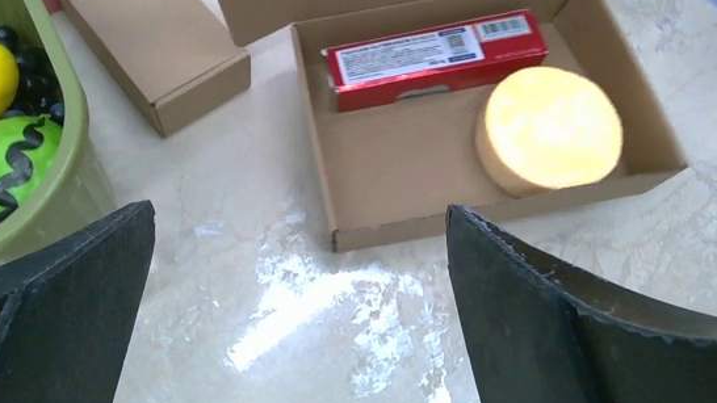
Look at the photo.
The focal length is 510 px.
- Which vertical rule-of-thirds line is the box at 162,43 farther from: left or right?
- Right.
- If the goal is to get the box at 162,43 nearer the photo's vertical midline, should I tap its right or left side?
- Left.
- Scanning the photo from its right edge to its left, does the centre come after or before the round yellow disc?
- After.
